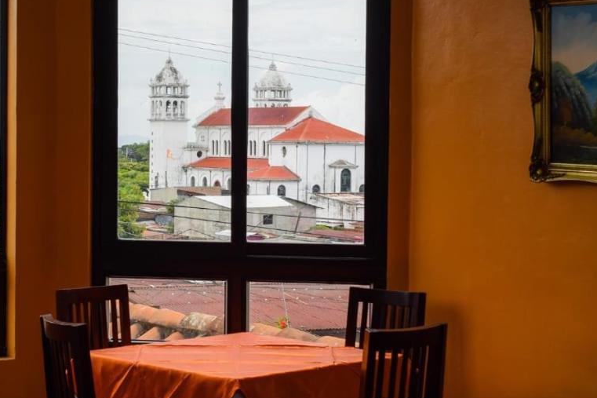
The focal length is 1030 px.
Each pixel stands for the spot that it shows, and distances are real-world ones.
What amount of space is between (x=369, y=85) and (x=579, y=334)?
1.47 metres

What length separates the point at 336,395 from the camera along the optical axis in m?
3.51

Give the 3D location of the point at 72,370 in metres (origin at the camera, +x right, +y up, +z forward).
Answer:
(-0.80, -0.61, 3.64)

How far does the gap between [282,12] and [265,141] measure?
0.59 meters

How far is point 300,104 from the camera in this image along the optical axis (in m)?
4.69

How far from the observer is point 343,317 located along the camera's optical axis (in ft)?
15.3

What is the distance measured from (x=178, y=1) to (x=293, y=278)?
1386 millimetres

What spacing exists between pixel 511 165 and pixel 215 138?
140cm

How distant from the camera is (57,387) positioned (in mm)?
3509

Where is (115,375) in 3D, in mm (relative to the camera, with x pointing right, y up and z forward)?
(-635, -613, 3567)

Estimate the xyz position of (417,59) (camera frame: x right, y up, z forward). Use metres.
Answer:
(0.52, 0.61, 4.51)

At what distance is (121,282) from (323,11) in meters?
1.57

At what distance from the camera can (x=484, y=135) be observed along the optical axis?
13.8 feet

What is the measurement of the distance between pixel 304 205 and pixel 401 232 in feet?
1.53

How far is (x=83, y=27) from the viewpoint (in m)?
4.72

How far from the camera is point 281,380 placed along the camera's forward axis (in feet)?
11.1

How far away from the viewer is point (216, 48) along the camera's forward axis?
15.5 feet

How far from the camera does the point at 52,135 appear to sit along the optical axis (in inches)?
186
